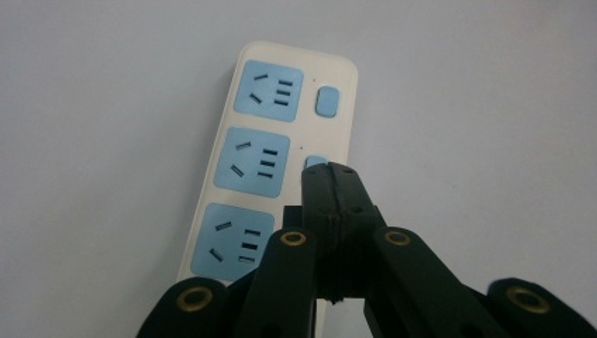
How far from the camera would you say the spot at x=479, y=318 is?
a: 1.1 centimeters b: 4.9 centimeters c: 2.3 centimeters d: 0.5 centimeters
b
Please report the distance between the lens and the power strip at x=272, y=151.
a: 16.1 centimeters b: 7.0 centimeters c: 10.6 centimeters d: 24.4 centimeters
a
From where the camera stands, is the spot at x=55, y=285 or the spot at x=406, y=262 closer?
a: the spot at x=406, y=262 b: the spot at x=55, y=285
a
